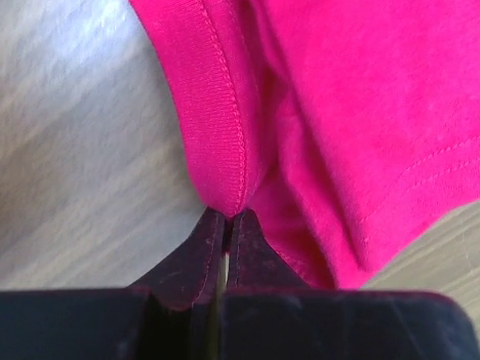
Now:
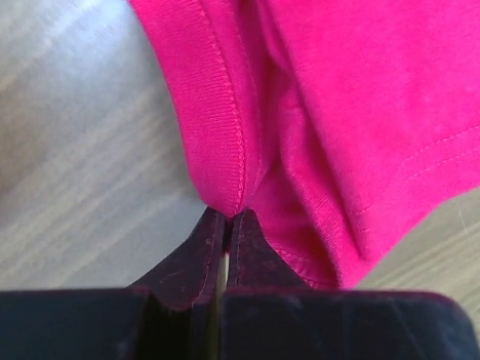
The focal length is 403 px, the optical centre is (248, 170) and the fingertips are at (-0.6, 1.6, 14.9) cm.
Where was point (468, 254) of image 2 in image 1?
[473, 295]
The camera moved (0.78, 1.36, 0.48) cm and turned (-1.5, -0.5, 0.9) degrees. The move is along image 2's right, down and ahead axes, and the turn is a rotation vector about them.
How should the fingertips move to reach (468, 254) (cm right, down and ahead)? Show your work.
In image 1: (473, 295)
Lens distortion: small
Corrected for the turn = (473, 295) rotated by (1.5, 0.5, -0.9) degrees = (478, 281)
Shift in y = 281 - 254 = 27 px
Pixels from centre = 281 - 170 = 111 px
Depth = (focal length × move down - pixels from centre × move ahead) / shift = (403 × 1.36 - 111 × 0.48) / 27 = (548.08 - 53.28) / 27 = 494.8 / 27 = 18.3 cm
Right of the camera = (x - centre x) × depth / focal length = (468 - 248) × 18.3 / 403 = 10.0 cm
Down from the camera = (y - centre y) × depth / focal length = (254 - 170) × 18.3 / 403 = 3.8 cm
Offset = (right, down, depth) - fingertips = (10.0, 3.8, 18.3) - (-0.6, 1.6, 14.9) = (10.6, 2.2, 3.4) cm
Between the fingers? no
